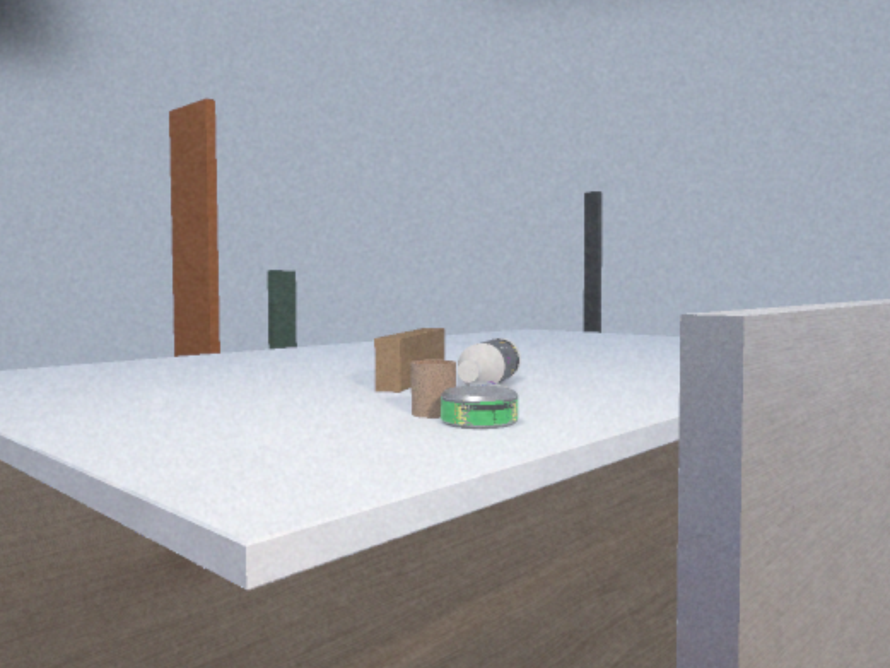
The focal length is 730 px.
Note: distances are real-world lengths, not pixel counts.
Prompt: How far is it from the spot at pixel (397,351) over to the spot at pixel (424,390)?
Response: 20 centimetres

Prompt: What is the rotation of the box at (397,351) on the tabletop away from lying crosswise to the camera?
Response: 75 degrees

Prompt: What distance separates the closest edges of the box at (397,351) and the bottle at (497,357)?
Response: 7 centimetres

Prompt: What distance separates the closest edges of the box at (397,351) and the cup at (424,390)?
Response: 15 centimetres

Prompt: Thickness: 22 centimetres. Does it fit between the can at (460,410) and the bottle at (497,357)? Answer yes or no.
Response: no

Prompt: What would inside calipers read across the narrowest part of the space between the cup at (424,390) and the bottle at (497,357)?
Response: 12 centimetres

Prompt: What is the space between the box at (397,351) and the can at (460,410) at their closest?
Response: 20 centimetres

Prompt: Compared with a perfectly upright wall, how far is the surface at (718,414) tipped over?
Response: 0 degrees

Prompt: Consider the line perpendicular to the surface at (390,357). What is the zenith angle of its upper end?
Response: 90 degrees

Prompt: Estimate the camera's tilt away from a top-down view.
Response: 86 degrees

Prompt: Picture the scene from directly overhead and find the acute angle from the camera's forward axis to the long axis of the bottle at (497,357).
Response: 19 degrees

